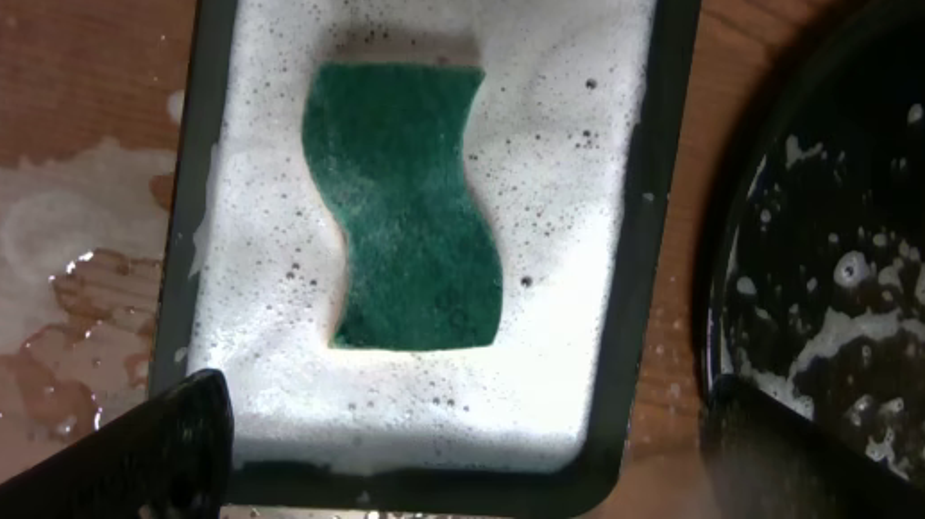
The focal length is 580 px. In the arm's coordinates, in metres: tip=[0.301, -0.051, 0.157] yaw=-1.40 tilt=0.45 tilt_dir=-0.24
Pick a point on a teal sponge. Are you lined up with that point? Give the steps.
Teal sponge: at (405, 206)
Where the gripper would land: (398, 266)
Gap right in the image ≈ 0.003 m
Gap up in the image ≈ 0.024 m
Image right, in the arm's axes = (cos(yaw), sin(yaw)) = (cos(-1.40), sin(-1.40)) = (0.170, -0.985)
Image up, in the arm's axes = (-sin(yaw), cos(yaw)) = (0.985, 0.170)
Move = gap right × image right + gap up × image up = 0.003 × (0.170, -0.985) + 0.024 × (0.985, 0.170) = (0.024, 0.001) m
Target = tip + move = (0.301, -0.051) + (0.024, 0.001) = (0.325, -0.050) m
Length of the move = √(0.024² + 0.001²) = 0.024 m
Lined up (within 0.02 m)? 0.024 ≥ 0.02, so no
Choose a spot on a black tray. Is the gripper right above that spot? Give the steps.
Black tray: at (644, 197)
Where the gripper would land: (398, 266)
Gap right in the image ≈ 0.110 m
Gap up in the image ≈ 0.027 m
Image right, in the arm's axes = (cos(yaw), sin(yaw)) = (cos(-1.40), sin(-1.40)) = (0.170, -0.985)
Image up, in the arm's axes = (-sin(yaw), cos(yaw)) = (0.985, 0.170)
Move = gap right × image right + gap up × image up = 0.110 × (0.170, -0.985) + 0.027 × (0.985, 0.170) = (0.045, -0.104) m
Target = tip + move = (0.301, -0.051) + (0.045, -0.104) = (0.346, -0.155) m
Length of the move = √(0.045² + (-0.104)²) = 0.113 m
Lined up (within 0.02 m)? 0.113 ≥ 0.02, so no
